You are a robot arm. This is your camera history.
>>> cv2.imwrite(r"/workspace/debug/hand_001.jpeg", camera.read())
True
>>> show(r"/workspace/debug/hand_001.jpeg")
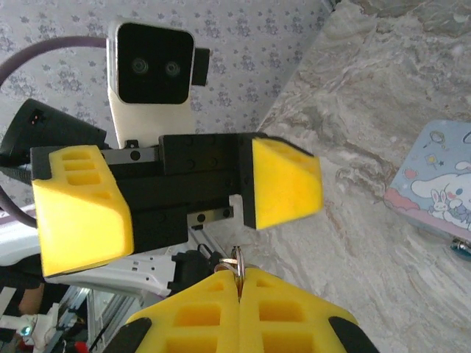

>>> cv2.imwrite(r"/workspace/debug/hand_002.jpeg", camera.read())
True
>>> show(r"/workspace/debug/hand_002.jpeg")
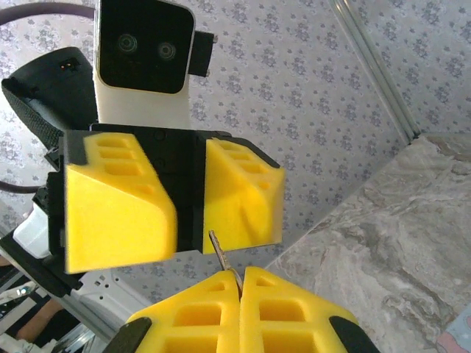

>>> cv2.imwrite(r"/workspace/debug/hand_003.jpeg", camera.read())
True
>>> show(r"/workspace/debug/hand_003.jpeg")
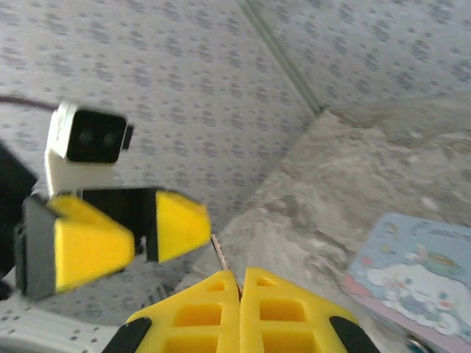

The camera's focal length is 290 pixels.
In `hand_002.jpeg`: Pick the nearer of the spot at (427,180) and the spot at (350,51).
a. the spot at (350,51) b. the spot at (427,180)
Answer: b.
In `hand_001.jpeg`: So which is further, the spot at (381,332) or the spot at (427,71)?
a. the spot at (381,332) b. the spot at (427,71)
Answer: b.
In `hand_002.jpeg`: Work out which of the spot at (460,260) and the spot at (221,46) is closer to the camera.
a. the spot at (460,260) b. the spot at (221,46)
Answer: a.
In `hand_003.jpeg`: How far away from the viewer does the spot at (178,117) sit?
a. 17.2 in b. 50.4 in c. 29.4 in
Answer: c.
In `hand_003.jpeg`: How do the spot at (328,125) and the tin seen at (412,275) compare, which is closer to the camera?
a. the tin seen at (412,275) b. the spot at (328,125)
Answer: a.
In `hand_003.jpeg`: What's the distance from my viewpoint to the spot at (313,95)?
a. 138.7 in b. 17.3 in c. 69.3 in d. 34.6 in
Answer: d.
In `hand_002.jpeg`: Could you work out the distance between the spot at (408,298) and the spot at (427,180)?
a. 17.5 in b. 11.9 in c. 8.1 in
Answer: b.
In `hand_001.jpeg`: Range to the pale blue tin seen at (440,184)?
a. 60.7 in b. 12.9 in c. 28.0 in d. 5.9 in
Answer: b.
